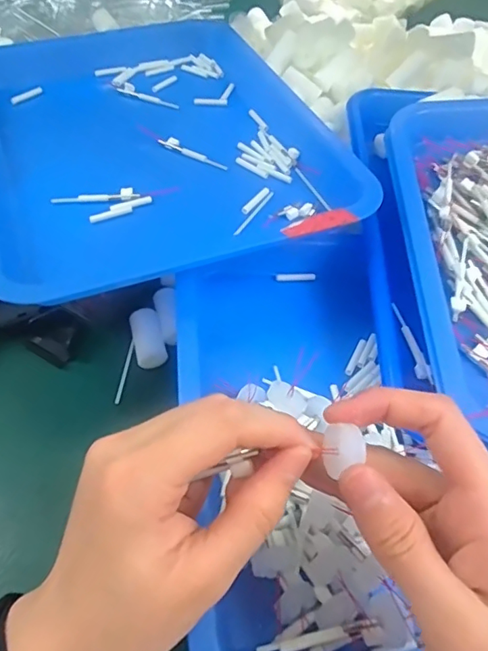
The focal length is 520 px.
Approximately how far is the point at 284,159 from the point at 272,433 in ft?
0.931

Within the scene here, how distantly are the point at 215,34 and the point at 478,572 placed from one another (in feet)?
1.663

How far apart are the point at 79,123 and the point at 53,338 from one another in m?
0.196

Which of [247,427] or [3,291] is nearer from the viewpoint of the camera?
[247,427]

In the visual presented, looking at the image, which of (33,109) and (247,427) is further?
(33,109)

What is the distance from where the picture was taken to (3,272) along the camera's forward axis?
29.4 centimetres

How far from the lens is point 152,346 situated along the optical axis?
0.365m

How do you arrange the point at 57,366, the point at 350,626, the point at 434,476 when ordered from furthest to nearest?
the point at 57,366 > the point at 350,626 > the point at 434,476

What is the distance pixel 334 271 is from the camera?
39.2 cm

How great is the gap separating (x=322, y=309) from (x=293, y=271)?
1.47 inches

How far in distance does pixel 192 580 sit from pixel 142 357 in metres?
0.205

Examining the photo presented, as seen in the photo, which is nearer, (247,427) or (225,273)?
(247,427)

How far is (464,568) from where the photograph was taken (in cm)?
17.6

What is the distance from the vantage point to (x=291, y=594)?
0.806ft

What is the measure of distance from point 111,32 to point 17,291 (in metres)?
0.330

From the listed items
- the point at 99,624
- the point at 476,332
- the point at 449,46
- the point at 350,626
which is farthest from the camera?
the point at 449,46

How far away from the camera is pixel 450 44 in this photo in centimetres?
47.9

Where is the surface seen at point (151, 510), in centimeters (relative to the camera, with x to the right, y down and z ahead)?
(-3.0, 5.9, 16.8)

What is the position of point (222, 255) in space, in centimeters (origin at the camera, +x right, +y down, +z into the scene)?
(-1.5, -5.0, 36.4)

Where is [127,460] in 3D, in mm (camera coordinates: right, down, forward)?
(-39, 45, 174)

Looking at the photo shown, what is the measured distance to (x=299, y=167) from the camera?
15.82 inches

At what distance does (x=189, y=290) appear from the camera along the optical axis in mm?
339

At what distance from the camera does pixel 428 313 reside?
1.035ft
